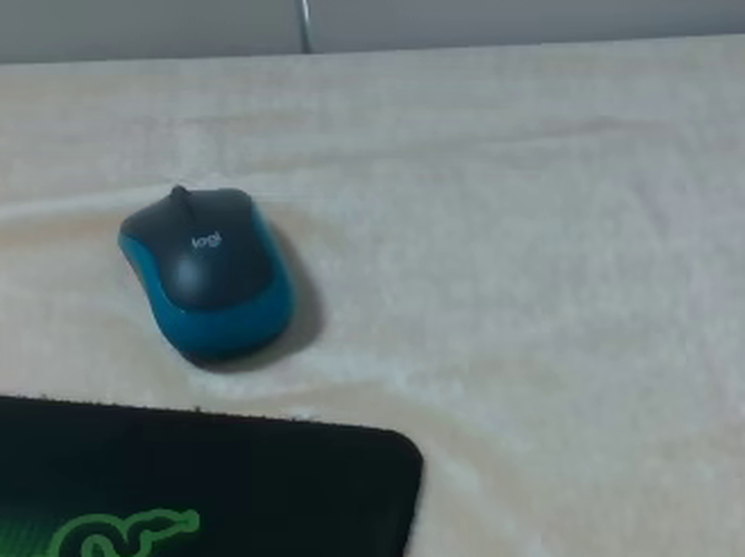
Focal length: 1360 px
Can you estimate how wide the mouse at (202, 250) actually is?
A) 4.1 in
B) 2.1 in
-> B
